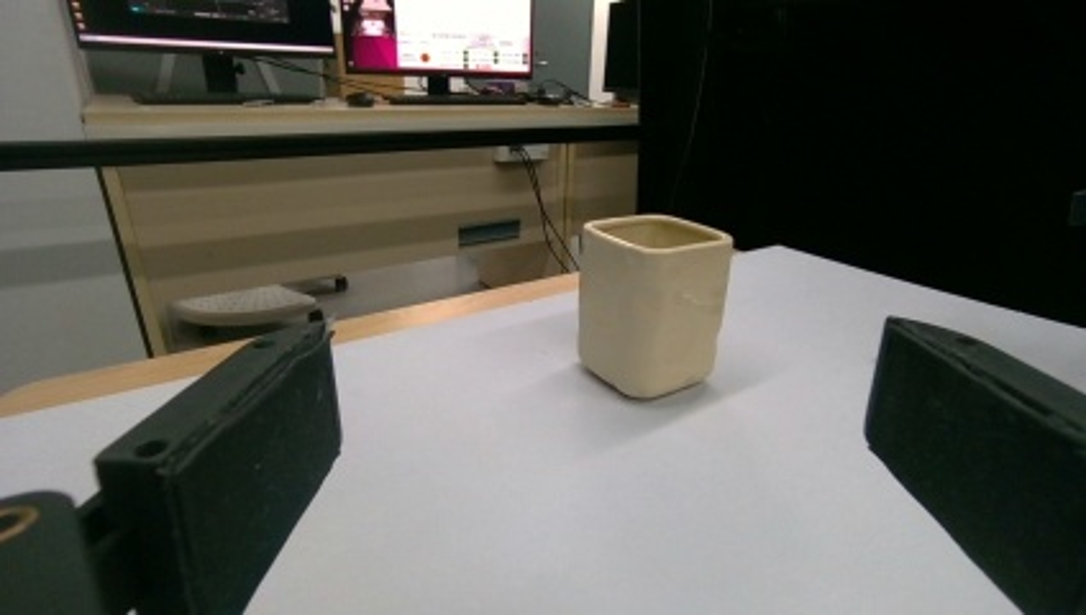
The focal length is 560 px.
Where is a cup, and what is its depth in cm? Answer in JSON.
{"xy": [654, 257], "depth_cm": 33.0}
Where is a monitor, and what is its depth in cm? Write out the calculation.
Position in the image: (436, 39)
Opposite edges: (344, 47), (531, 47)
Size in pixels = 531 - 344 = 187 px
True size: about 58.8 cm
Distance from the camera = focal length * true size / size in pixels = 560 * 58.8 / 187 = 176.1 cm
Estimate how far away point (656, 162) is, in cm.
151.4
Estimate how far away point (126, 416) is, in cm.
34.3
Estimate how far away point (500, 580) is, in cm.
23.9
